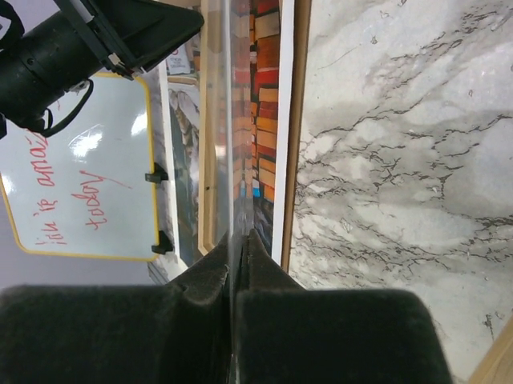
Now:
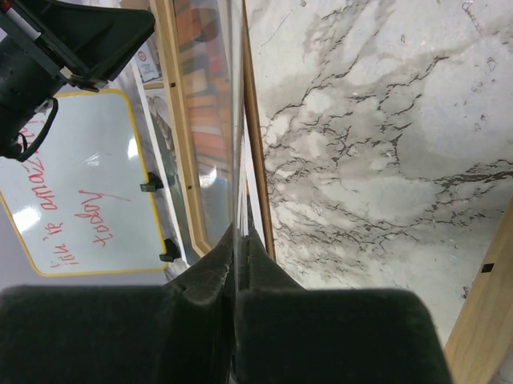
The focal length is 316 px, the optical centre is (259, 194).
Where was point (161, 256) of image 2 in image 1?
[153, 247]
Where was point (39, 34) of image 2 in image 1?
[93, 17]
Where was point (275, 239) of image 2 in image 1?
[292, 248]
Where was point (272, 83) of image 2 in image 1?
[323, 105]
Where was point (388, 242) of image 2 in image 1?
[417, 266]
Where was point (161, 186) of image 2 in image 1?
[165, 178]
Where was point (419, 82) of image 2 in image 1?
[479, 133]
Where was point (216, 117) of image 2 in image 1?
[252, 124]
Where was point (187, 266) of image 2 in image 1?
[181, 261]
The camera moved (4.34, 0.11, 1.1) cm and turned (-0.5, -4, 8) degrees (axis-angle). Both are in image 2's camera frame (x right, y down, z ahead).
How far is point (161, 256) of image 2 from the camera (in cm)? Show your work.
Same point in image 1: (153, 247)
Lens distortion: small
With the camera's turn undone = (153, 247) rotated by (0.5, 4, -8) degrees = (185, 256)
Shift in x = 185 - 161 = 24 px
Pixels from centre = 185 - 259 = -74 px
Depth = (focal length × move right - pixels from centre × move ahead) / shift = (316 × 4.34 - (-74) × 1.1) / 24 = (1371.44 - (-81.4)) / 24 = 1452.84 / 24 = 60.5 cm
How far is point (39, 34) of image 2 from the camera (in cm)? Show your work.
Same point in image 1: (93, 17)
Lens distortion: small
With the camera's turn undone = (93, 17) rotated by (0.5, 4, -8) degrees = (97, 42)
Shift in x = 97 - 39 = 58 px
Pixels from centre = 97 - 259 = -162 px
Depth = (focal length × move right - pixels from centre × move ahead) / shift = (316 × 4.34 - (-162) × 1.1) / 58 = (1371.44 - (-178.2)) / 58 = 1549.64 / 58 = 26.7 cm
